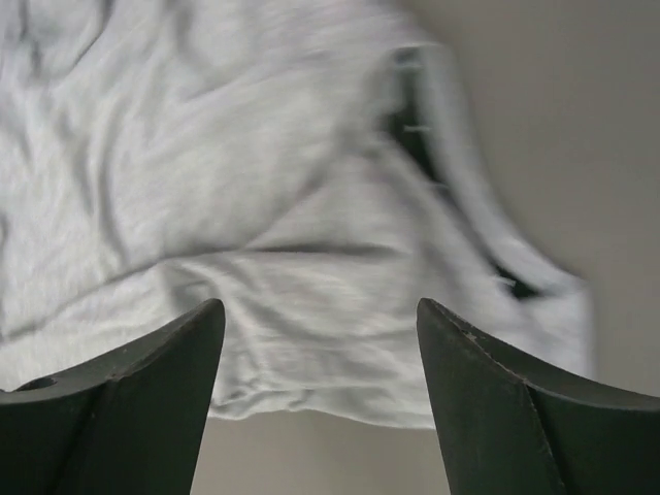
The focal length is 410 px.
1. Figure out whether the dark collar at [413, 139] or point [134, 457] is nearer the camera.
point [134, 457]
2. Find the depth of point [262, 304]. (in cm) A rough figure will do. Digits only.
26
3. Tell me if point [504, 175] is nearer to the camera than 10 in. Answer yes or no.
yes
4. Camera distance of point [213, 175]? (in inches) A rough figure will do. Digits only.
10
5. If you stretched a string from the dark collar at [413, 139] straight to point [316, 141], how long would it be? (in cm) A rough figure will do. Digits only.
5
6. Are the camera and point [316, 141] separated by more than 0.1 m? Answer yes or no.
yes
